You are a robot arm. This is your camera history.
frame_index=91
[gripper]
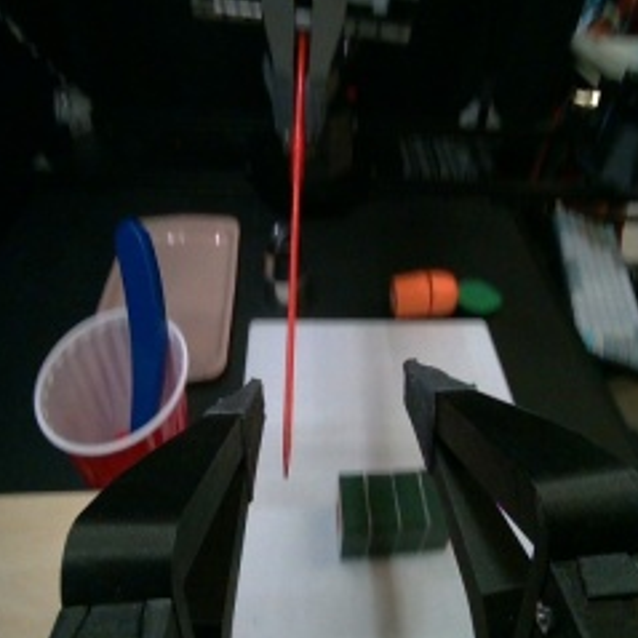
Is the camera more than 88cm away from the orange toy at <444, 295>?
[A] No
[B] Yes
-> [A]
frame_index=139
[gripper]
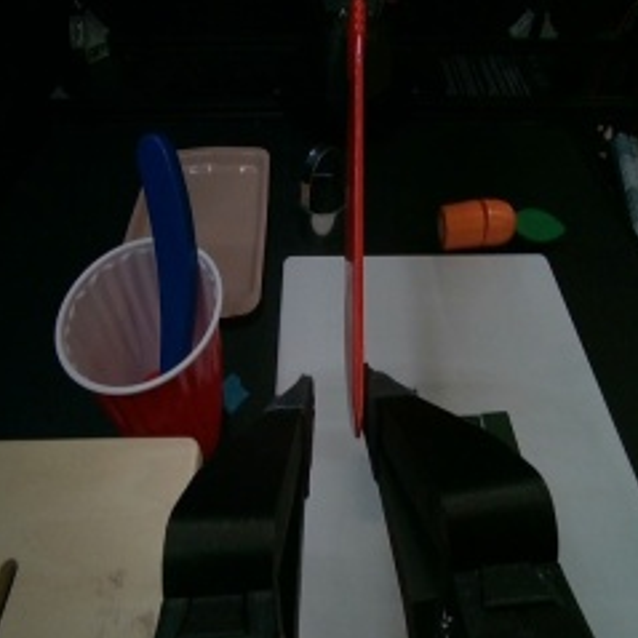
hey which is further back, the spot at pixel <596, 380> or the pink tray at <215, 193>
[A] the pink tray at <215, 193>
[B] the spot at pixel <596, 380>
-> [A]
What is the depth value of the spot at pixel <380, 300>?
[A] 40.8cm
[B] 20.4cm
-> [A]
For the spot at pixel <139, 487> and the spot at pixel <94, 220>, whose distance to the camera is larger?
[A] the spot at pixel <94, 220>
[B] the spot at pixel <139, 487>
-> [A]
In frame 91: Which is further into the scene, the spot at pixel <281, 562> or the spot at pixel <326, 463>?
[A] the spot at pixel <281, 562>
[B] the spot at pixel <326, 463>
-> [B]
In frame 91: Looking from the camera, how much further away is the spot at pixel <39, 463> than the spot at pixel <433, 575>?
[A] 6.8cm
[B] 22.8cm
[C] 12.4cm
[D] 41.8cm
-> [A]
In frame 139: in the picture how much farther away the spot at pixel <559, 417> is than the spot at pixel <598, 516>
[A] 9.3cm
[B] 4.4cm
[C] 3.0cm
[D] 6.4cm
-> [B]
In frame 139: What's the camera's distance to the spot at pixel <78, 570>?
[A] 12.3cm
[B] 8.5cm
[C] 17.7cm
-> [C]
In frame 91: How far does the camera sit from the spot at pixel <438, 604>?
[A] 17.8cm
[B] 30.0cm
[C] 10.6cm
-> [B]
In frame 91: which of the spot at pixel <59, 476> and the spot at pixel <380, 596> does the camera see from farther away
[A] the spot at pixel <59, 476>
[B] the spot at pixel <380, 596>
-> [A]
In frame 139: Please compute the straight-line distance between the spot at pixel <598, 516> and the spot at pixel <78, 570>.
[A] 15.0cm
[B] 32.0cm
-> [B]
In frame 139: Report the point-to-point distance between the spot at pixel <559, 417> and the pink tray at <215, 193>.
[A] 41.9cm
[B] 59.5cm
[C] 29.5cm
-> [A]
